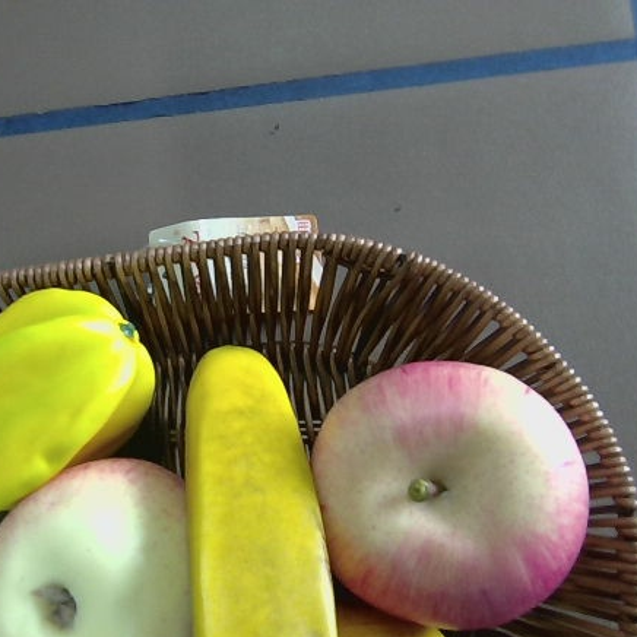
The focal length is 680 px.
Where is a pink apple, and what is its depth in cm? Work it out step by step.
Pixel: (449, 468)
Edges: (429, 361), (478, 627)
Size in the image = √((478 - 429)² + (627 - 361)²) = 270 px
Real size ≈ 7.6 cm
Depth = focal length × real size / size in the image = 680 × 7.6 / 270 = 19.1 cm
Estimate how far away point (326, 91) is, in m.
0.30
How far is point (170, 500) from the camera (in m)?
0.21
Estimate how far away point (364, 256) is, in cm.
24.0
